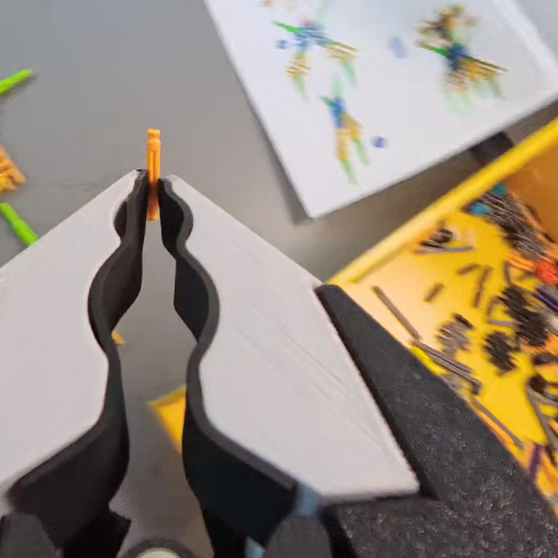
spatial distance point (431,309) to the thin orange rod located at (153,151):
25.7 centimeters
farthest of the thin orange rod located at (153,151) and point (431,309):
point (431,309)
distance from camera to point (59,519):
6.8 centimeters
point (13,253) depth beyond point (299,364):
19.6 centimeters
point (412,272) depth from viewpoint:
36.5 centimeters
